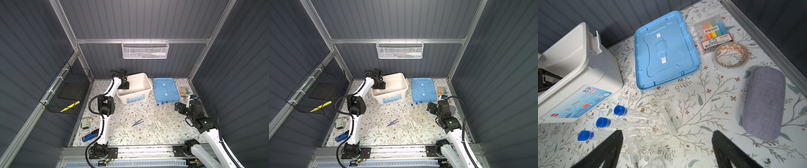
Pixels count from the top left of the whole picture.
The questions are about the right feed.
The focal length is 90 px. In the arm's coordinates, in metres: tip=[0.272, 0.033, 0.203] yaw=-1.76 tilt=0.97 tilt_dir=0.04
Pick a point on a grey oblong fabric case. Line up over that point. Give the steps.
Grey oblong fabric case: pixel (765, 103)
Spot straight below the gripper: (688, 133)
Offset right in the picture ≈ 0.169 m
Offset up in the picture ≈ 0.053 m
Picture right, in the arm's axes = (cos(yaw), sin(yaw)) = (cos(-1.76), sin(-1.76)) = (-0.188, -0.982)
Picture up, in the arm's axes = (-sin(yaw), cos(yaw)) = (0.982, -0.188)
Move = offset right × picture right + offset up × picture up = 0.169 × (-0.188, -0.982) + 0.053 × (0.982, -0.188) = (0.020, -0.176) m
Target = tip + move = (0.272, 0.033) + (0.020, -0.176) = (0.292, -0.143) m
Length of the move = √(0.020² + (-0.176)²) = 0.177 m
Already lined up (within 0.02 m)? 0.177 ≥ 0.02, so no
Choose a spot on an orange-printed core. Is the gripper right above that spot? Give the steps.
Orange-printed core: pixel (744, 53)
Spot straight below the gripper: (688, 133)
Offset right in the picture ≈ 0.185 m
Offset up in the picture ≈ 0.193 m
Picture right, in the arm's axes = (cos(yaw), sin(yaw)) = (cos(-1.76), sin(-1.76)) = (-0.188, -0.982)
Picture up, in the arm's axes = (-sin(yaw), cos(yaw)) = (0.982, -0.188)
Move = offset right × picture right + offset up × picture up = 0.185 × (-0.188, -0.982) + 0.193 × (0.982, -0.188) = (0.155, -0.218) m
Target = tip + move = (0.272, 0.033) + (0.155, -0.218) = (0.427, -0.185) m
Length of the move = √(0.155² + (-0.218)²) = 0.267 m
Lined up (within 0.02 m)? 0.267 ≥ 0.02, so no
